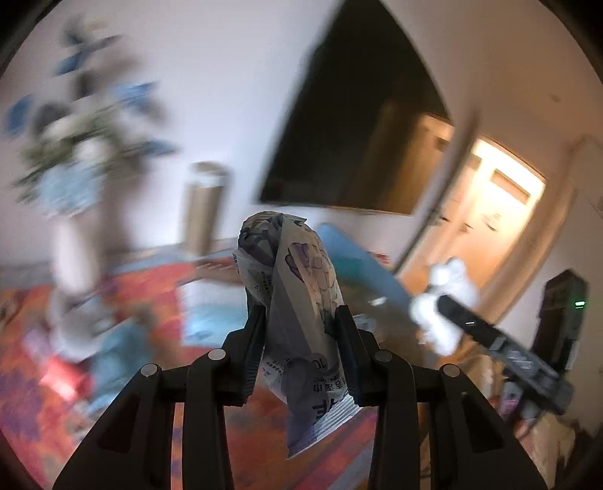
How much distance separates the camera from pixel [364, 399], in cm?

6.5 cm.

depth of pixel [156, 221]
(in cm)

40.9 cm.

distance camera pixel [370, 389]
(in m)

0.065 m.

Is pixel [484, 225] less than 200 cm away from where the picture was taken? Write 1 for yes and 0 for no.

0

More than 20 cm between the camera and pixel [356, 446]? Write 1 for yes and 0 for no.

1

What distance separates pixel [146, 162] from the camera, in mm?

324 mm.

